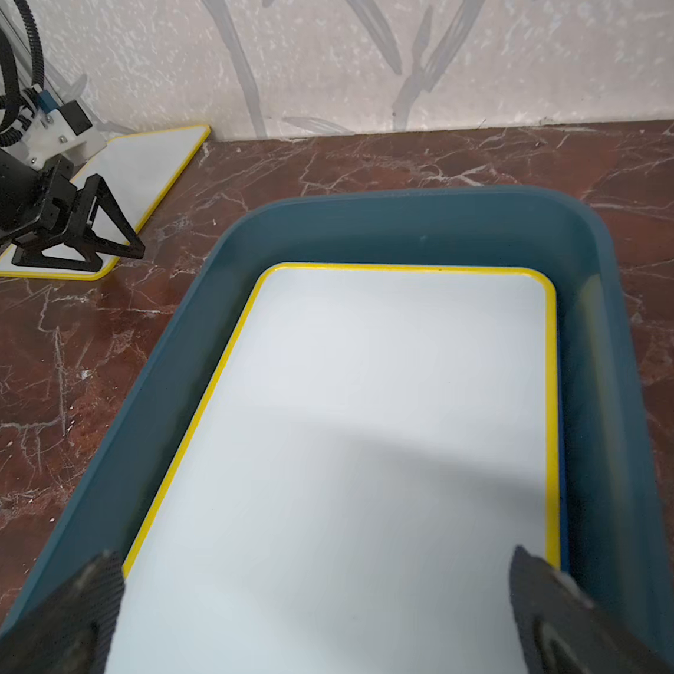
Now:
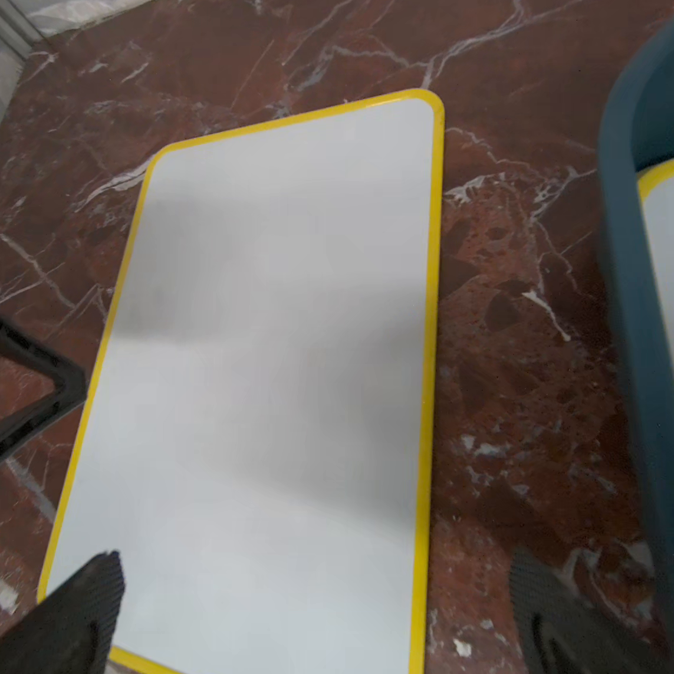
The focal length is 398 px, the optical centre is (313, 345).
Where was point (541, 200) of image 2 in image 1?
hidden
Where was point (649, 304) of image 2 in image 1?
[198, 297]
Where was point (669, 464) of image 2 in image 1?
[174, 346]
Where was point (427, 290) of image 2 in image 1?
hidden
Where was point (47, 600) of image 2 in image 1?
on the gripper
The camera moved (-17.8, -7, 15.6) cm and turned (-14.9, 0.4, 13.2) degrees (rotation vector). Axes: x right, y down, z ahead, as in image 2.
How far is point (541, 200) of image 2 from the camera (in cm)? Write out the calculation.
Same point in image 1: hidden, so can't triangulate
Depth by eye ≈ 19.1 cm
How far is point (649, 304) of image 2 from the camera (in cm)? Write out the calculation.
Same point in image 1: (198, 297)
Lens distortion: small
Without the rotation = (198, 297) rotated by (14.9, -0.4, -13.2) degrees = (167, 217)
Shift in x = 167 - 649 = -482 px
Pixels from centre = 167 - 313 = -146 px
Depth = (focal length × move right - pixels from centre × move ahead) / shift = (398 × (-17.8) - (-146) × 15.6) / (-482) = (-7084.4 - (-2277.6)) / (-482) = -4806.8 / (-482) = 10.0 cm
